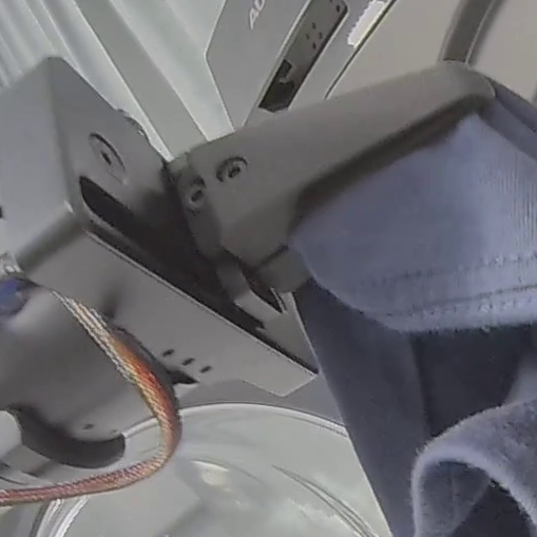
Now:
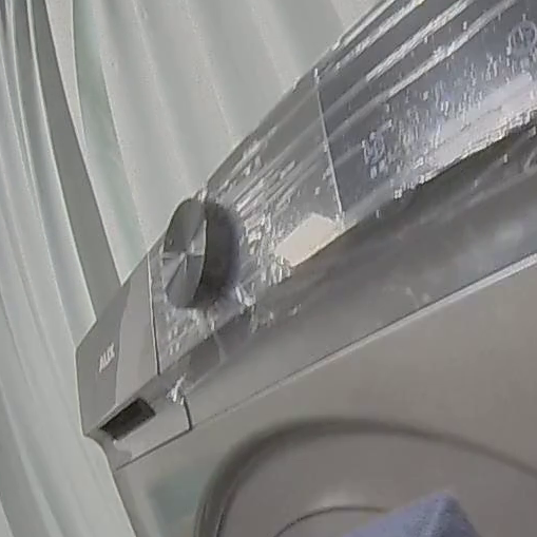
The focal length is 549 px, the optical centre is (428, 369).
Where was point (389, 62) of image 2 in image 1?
out of view
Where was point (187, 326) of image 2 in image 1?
out of view
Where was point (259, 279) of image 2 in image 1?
out of view
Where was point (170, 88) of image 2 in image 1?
out of view
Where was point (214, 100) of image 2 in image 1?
out of view
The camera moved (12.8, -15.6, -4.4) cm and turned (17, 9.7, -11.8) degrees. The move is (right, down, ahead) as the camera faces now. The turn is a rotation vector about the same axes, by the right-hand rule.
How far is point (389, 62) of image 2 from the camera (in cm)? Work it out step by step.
Match in image 1: out of view, so can't triangulate
Depth: about 18.7 cm
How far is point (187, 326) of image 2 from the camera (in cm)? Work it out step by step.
Match in image 1: out of view, so can't triangulate
Depth: about 29.4 cm
